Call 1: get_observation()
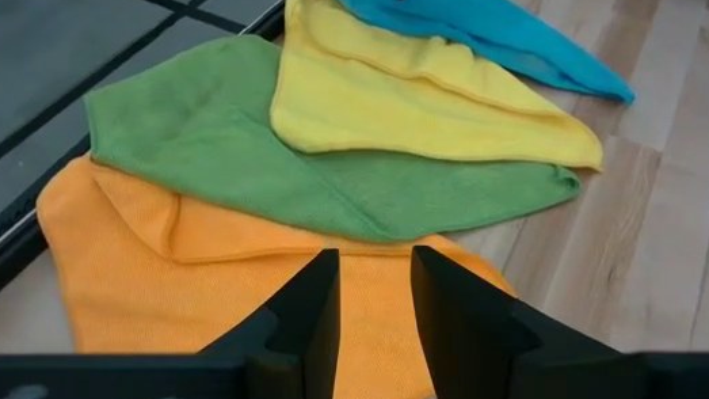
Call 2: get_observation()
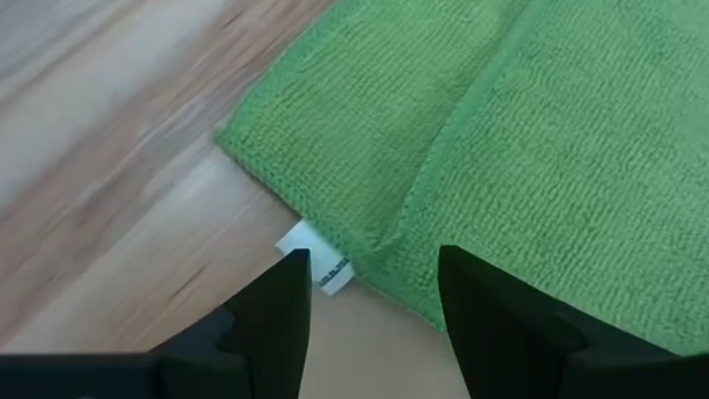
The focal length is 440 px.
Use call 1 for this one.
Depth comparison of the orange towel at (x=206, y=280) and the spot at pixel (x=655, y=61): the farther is the spot at pixel (x=655, y=61).
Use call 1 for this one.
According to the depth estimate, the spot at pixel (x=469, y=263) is 0.327 meters from the camera.
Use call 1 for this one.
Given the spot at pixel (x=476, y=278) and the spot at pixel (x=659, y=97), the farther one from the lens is the spot at pixel (x=659, y=97).
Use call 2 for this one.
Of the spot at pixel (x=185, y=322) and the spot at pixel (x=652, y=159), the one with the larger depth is the spot at pixel (x=652, y=159).
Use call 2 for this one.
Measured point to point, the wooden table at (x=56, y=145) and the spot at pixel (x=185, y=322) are 0.061 meters apart.
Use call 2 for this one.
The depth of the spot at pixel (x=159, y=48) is 0.126 meters.
